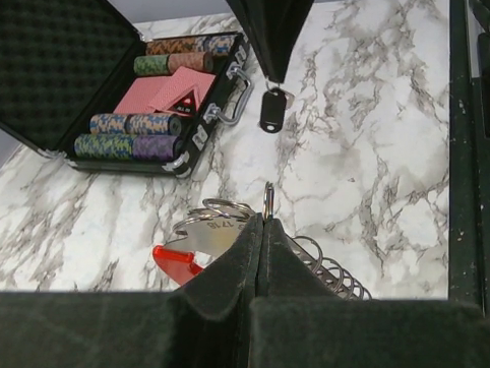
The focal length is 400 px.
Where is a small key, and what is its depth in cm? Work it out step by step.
Pixel: (272, 110)
Endpoints: (261, 107), (285, 112)
Span in pixels = √((285 - 261)² + (112 - 107)²) = 25 px
Physical span ≈ 2.1 cm
Depth = focal length × physical span / span in pixels = 400 × 2.1 / 25 = 33.6 cm
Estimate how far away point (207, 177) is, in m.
0.536
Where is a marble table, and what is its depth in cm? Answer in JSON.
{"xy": [381, 133], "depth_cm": 50.8}
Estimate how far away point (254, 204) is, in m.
0.487
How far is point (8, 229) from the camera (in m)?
0.570
